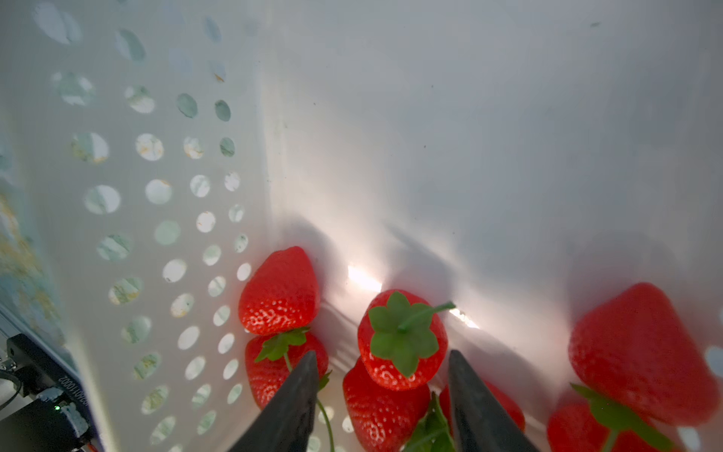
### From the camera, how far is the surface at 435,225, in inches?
4.8

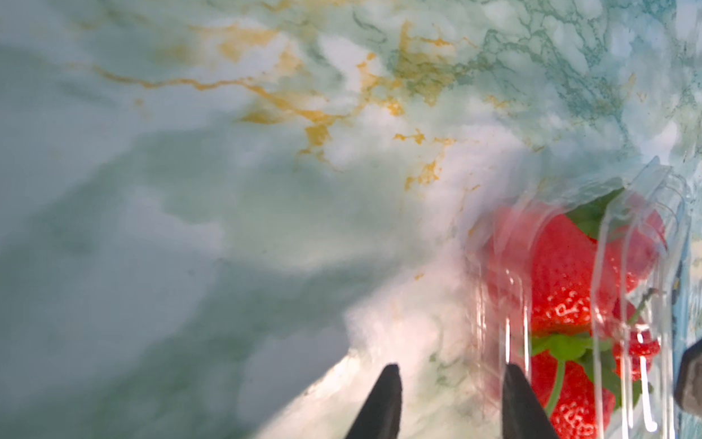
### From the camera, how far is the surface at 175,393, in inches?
3.7

